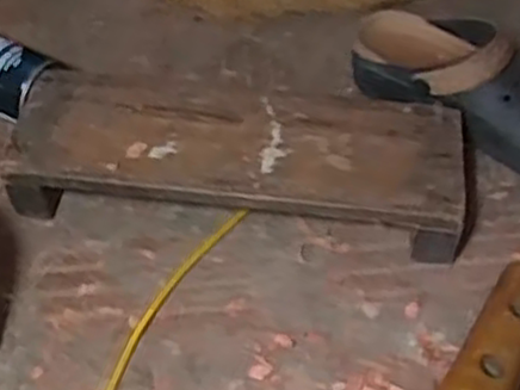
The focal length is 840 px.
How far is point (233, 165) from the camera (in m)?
0.62
